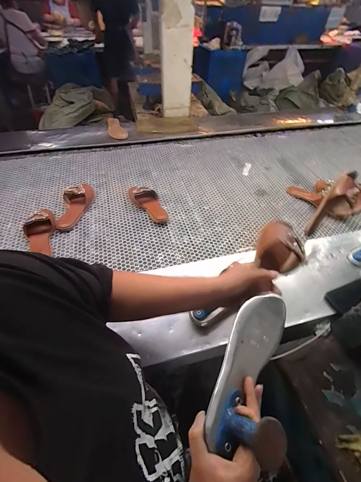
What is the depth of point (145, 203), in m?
0.871
